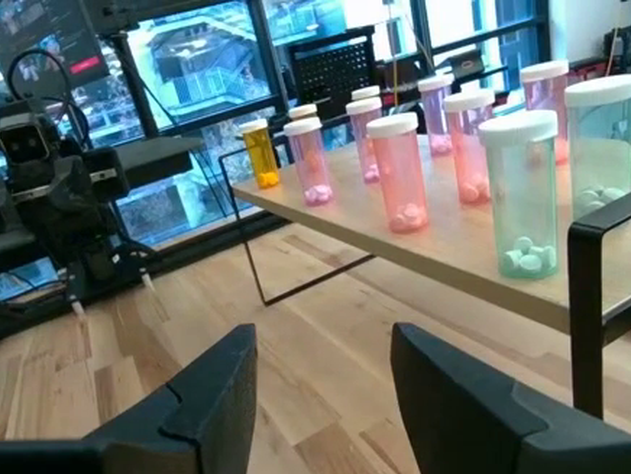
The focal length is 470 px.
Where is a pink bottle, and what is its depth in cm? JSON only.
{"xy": [391, 131], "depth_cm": 23.7}
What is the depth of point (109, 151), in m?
0.56
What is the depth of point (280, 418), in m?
0.37
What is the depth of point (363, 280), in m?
0.55
